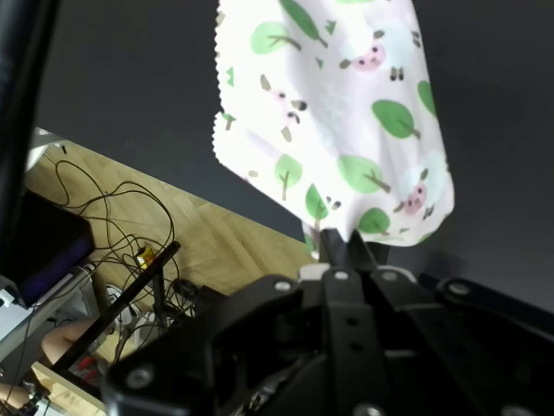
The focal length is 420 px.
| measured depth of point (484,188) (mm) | 440 |
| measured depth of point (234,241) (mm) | 1981 |
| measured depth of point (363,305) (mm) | 106 |
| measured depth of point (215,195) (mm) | 620 |
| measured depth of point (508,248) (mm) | 468 |
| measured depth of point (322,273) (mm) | 139 |
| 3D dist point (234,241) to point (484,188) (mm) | 1605 |
